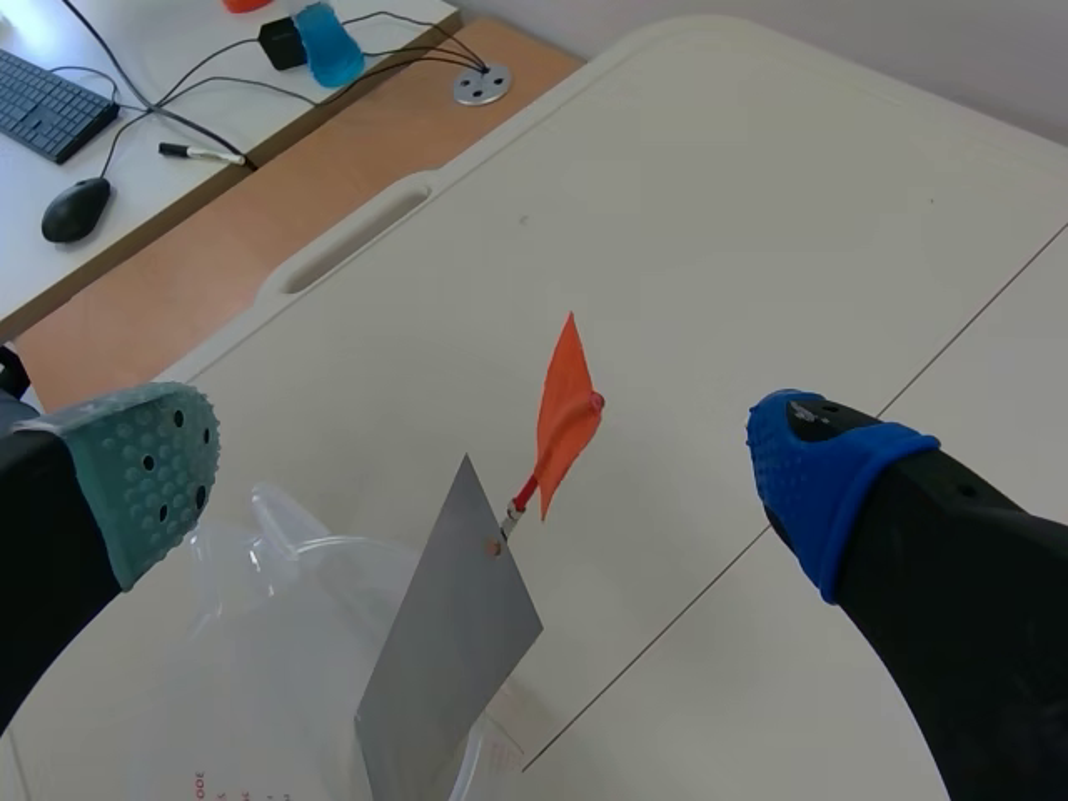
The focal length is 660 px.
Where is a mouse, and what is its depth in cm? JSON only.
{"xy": [72, 216], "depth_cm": 77.0}
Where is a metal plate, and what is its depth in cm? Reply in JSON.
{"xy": [476, 87], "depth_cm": 79.7}
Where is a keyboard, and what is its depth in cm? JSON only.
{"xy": [50, 115], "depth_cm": 90.8}
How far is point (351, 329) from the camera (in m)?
0.337
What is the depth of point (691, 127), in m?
0.365
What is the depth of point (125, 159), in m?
0.843
